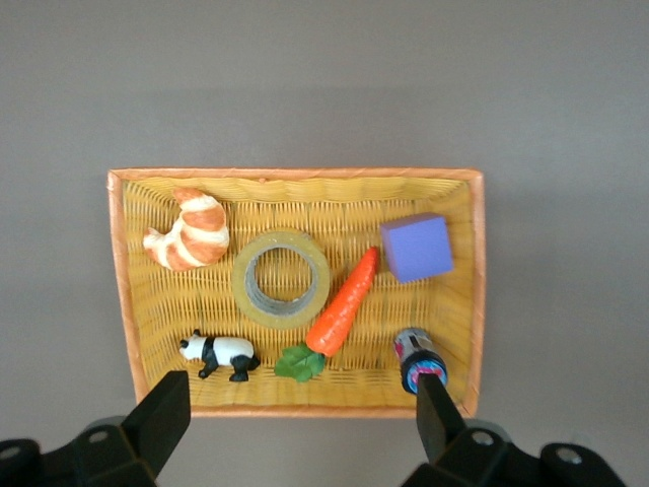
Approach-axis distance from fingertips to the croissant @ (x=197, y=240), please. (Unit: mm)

267 millimeters

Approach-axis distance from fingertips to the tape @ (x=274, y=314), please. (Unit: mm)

279 millimeters

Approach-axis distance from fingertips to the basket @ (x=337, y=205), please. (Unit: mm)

316 millimeters

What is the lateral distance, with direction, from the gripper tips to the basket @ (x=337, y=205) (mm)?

right 21 millimeters

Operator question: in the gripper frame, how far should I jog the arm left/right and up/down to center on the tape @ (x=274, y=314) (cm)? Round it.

left 5 centimeters / down 4 centimeters

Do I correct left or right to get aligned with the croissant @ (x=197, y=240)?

left

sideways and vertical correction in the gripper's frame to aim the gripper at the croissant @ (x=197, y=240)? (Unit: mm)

left 132 millimeters / up 46 millimeters

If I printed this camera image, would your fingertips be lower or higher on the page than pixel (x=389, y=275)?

lower

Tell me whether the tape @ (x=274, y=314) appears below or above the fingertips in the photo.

above

